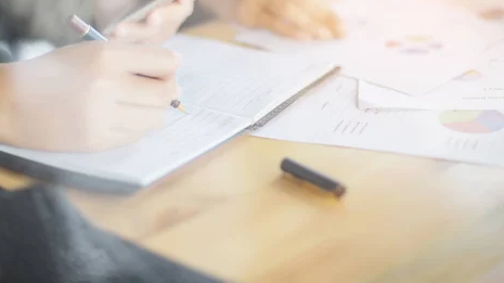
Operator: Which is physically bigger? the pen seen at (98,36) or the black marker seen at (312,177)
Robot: pen
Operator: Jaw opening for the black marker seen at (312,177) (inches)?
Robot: 0.4
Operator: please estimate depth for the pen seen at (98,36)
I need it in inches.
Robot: 35.7
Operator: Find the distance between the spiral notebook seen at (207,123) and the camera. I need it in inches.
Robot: 35.1
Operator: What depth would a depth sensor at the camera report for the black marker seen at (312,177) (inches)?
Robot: 31.7
